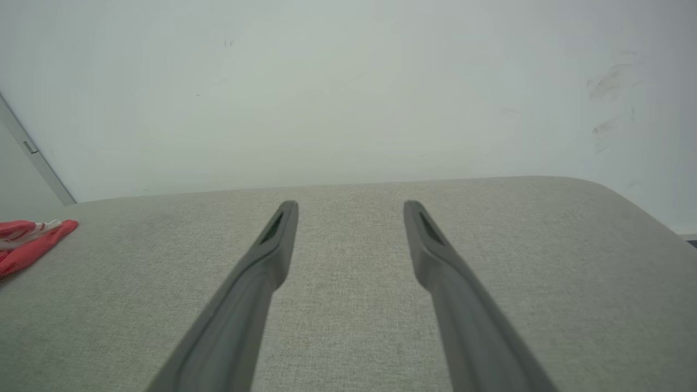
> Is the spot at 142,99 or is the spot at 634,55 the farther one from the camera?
The spot at 142,99 is more distant.
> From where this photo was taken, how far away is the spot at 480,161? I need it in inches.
It's about 23.3 inches away.
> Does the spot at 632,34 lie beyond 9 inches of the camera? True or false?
true
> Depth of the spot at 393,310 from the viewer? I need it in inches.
I'd estimate 9.4 inches.
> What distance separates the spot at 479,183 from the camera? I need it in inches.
Around 16.8 inches.
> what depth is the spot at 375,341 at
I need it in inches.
Estimated at 8.5 inches.
